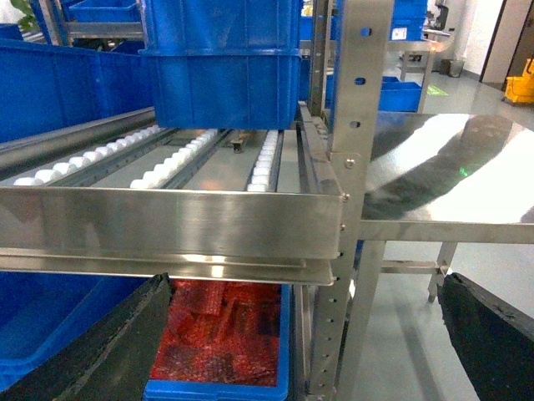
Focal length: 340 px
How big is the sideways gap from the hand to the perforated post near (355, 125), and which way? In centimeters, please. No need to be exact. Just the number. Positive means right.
+8
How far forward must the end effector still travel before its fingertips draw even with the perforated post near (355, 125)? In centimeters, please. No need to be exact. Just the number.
32
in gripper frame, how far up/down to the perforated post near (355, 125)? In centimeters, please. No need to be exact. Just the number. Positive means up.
-5
